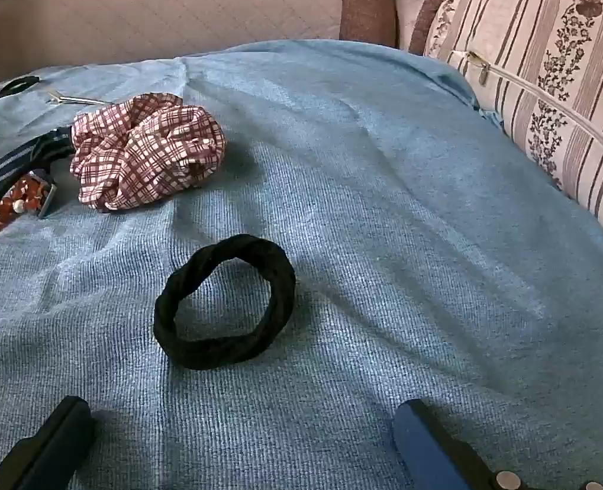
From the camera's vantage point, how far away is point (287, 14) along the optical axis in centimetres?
43.8

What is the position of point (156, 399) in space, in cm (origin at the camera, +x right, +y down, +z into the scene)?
(-4.2, 4.5, 9.4)

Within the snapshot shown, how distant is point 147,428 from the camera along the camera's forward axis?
0.09 m

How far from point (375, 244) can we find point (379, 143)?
0.12m

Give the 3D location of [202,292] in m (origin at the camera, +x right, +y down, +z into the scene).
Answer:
(-0.036, 0.017, 0.129)

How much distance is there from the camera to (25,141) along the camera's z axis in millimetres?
202

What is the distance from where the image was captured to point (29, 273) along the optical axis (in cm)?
12.5

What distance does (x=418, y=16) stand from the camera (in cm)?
46.8

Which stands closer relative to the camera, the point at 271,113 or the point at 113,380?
the point at 113,380

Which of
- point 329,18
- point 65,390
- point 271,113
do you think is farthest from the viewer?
point 329,18

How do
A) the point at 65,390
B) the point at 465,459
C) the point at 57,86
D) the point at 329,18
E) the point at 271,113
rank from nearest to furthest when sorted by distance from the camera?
the point at 465,459 < the point at 65,390 < the point at 271,113 < the point at 57,86 < the point at 329,18

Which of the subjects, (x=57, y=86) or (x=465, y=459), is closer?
(x=465, y=459)

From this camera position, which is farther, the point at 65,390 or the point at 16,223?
the point at 16,223

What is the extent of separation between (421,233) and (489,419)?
0.10 meters

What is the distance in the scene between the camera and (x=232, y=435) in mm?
91

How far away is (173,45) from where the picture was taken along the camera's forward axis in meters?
0.43

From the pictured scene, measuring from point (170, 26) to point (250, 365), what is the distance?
0.48 meters

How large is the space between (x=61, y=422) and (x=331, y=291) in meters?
0.10

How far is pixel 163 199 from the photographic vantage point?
16.7cm

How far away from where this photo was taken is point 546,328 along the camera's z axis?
0.472ft

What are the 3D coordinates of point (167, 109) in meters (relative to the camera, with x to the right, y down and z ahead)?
(-0.065, -0.071, 0.167)

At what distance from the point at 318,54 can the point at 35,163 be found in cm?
38.3

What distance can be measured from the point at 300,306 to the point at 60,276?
0.328ft
